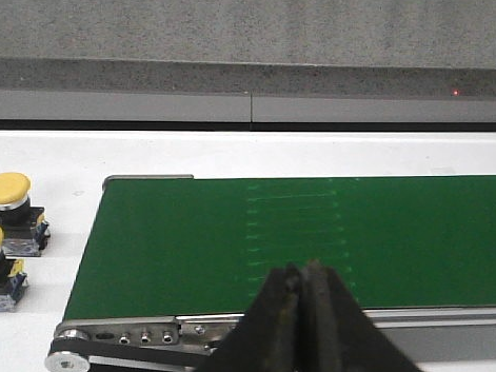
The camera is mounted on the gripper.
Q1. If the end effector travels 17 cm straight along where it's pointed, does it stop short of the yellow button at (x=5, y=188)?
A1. Yes

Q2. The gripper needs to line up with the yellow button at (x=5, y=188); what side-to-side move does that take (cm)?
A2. Left by 24 cm

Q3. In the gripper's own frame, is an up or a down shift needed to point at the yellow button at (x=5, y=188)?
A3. Down

